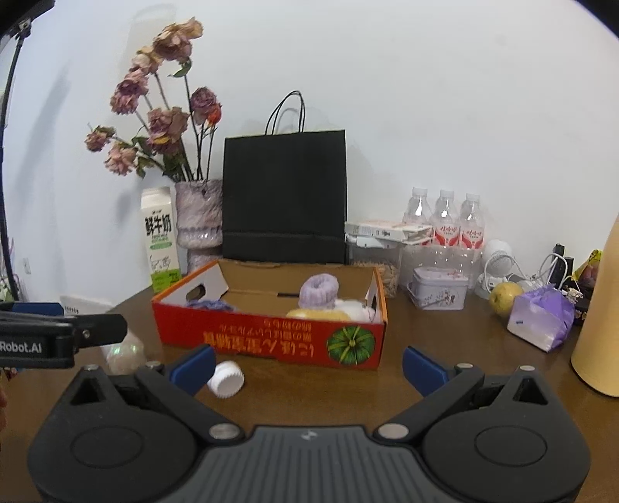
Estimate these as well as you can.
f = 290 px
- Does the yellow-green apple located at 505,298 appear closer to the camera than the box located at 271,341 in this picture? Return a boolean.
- false
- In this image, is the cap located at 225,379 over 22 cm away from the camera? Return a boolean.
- true
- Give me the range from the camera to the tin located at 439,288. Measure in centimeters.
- 50.1 cm
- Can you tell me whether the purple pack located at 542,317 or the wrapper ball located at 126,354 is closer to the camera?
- the wrapper ball
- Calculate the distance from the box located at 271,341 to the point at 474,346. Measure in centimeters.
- 30.5 cm
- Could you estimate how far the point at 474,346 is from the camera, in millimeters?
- 386 mm
